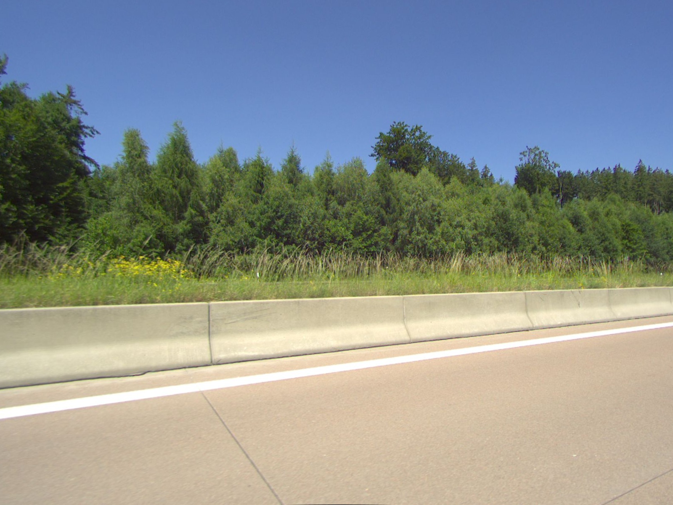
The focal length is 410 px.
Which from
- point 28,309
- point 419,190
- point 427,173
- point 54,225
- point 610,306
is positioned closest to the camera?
point 28,309

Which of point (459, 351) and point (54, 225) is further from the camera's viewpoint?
point (54, 225)

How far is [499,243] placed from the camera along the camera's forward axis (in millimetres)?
53583

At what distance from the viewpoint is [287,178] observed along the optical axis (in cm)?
4800

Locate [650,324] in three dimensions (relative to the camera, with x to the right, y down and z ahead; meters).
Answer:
(7.39, 1.63, 9.63)

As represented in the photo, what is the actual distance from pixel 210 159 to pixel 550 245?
46908mm

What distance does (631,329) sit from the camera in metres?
8.92

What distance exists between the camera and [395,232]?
50642mm

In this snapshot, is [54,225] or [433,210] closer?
[54,225]

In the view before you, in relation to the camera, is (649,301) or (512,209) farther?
(512,209)

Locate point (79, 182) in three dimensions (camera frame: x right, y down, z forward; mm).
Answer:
(-24052, -6357, 39244)

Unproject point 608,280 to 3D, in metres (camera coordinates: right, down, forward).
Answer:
(7.73, 0.77, 11.66)

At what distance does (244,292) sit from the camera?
6.41m

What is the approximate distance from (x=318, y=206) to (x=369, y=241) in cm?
707

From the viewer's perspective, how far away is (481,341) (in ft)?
24.4

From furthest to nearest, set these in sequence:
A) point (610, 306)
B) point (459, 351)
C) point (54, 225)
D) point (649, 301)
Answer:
point (54, 225) > point (649, 301) > point (610, 306) > point (459, 351)

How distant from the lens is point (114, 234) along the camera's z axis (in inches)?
1288

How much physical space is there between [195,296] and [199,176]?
3841cm

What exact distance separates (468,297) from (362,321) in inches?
104

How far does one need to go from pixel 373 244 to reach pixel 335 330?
37.7m

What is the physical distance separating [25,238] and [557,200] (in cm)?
8027

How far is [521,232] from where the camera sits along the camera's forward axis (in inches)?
2137

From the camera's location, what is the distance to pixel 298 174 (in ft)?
158
